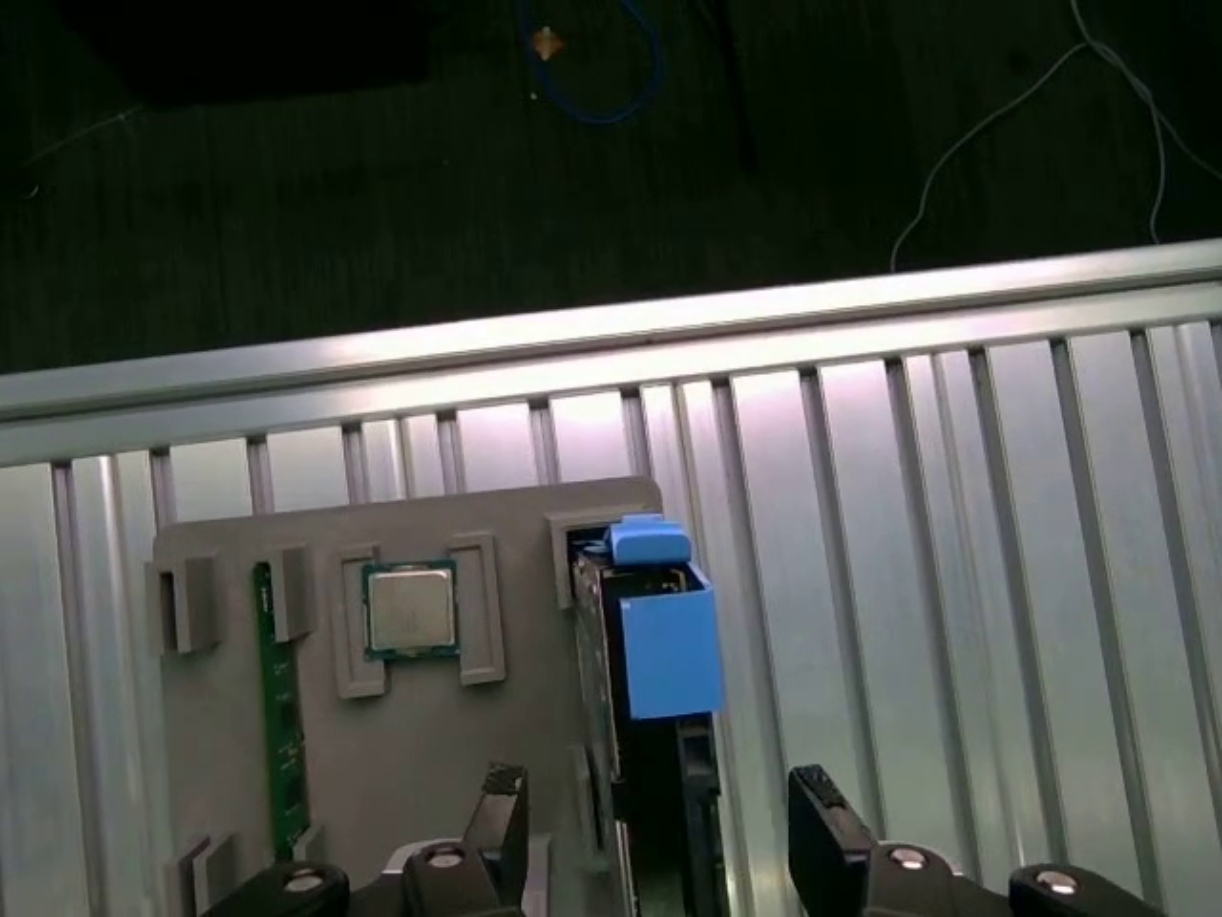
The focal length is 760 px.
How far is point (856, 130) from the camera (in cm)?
121.1
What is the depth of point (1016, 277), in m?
0.340
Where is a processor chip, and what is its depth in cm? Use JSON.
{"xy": [409, 597], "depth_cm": 29.2}
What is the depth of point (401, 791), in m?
0.298
